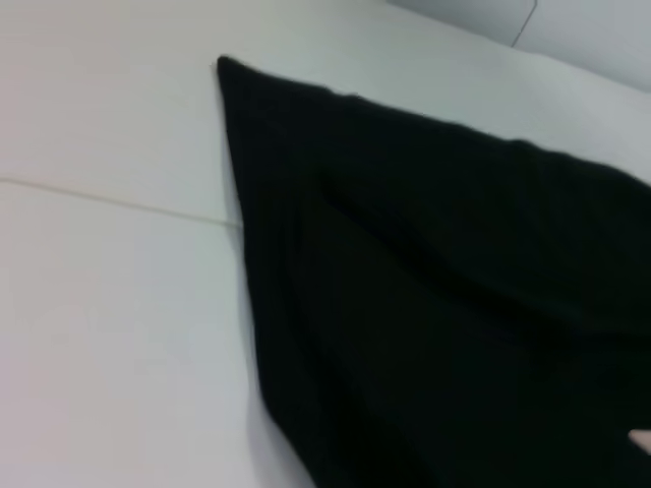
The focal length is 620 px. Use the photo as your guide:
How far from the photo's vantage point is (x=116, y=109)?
36.2cm

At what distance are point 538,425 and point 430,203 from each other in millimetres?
171

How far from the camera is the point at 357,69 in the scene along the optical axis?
0.57 metres

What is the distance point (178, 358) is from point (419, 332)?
120 mm

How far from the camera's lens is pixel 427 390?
26.9cm

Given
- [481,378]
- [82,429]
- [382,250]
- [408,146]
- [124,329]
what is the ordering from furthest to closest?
1. [408,146]
2. [382,250]
3. [481,378]
4. [124,329]
5. [82,429]

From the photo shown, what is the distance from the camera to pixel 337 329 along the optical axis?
0.28 m

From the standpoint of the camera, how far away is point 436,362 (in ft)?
0.94

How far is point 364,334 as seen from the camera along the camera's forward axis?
0.28 meters

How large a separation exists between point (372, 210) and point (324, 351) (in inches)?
5.16

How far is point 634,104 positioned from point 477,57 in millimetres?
280

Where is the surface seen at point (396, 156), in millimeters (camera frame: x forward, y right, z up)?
(448, 56, 66)

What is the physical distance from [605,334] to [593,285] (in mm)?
55

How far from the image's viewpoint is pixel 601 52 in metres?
0.94

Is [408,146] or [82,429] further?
[408,146]

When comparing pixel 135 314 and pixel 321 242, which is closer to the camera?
pixel 135 314

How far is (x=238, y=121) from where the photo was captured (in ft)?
1.32

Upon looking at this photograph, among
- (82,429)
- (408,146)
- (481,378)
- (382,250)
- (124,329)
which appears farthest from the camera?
(408,146)

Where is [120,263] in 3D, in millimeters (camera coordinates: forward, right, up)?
(265, -84, -7)

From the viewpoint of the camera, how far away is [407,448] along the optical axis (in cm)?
23.9

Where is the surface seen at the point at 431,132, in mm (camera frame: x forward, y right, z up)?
(510, 93, 95)

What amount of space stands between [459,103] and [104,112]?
1.194ft

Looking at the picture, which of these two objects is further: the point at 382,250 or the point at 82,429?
the point at 382,250
